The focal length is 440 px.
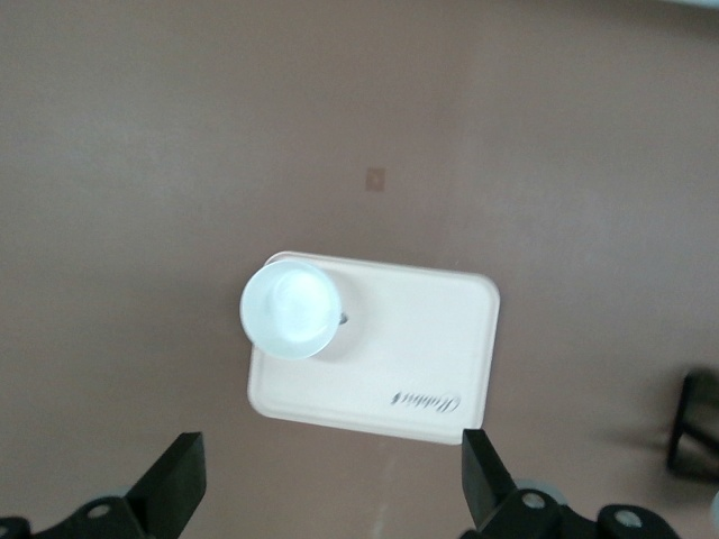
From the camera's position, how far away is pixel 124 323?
0.587 metres

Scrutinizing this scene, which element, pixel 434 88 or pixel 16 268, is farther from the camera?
pixel 16 268

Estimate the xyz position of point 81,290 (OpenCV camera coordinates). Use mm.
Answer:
(-383, 22, 588)

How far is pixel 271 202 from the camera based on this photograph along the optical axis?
566mm

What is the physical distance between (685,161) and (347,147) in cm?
42.0

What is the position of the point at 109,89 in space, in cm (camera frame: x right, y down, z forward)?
(-33.5, -24.5, 57.0)

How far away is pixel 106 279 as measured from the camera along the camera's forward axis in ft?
1.919

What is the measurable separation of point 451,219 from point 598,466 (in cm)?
37.4

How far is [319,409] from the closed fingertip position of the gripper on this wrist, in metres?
0.433

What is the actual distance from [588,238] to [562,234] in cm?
3.3

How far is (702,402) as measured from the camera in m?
0.544

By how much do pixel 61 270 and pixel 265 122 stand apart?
0.344 m

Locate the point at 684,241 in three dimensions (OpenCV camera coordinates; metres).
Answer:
(0.402, -0.041, 0.540)

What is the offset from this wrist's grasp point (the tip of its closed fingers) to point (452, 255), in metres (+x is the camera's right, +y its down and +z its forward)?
(0.124, -0.086, 0.393)

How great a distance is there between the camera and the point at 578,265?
0.549 metres

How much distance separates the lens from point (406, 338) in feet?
1.857

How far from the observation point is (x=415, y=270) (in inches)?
22.05

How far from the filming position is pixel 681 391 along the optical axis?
55.0 centimetres

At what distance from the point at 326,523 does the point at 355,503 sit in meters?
0.050

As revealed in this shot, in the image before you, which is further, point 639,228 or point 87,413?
point 87,413

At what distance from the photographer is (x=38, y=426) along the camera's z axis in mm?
601

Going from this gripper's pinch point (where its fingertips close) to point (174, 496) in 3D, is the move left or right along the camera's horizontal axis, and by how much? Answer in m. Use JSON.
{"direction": "left", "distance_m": 0.045}

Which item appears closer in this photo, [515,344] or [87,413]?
[515,344]

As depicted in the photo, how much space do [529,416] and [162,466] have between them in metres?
0.533

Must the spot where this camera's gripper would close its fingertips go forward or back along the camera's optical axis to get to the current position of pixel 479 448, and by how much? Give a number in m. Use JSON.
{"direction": "back", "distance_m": 0.032}
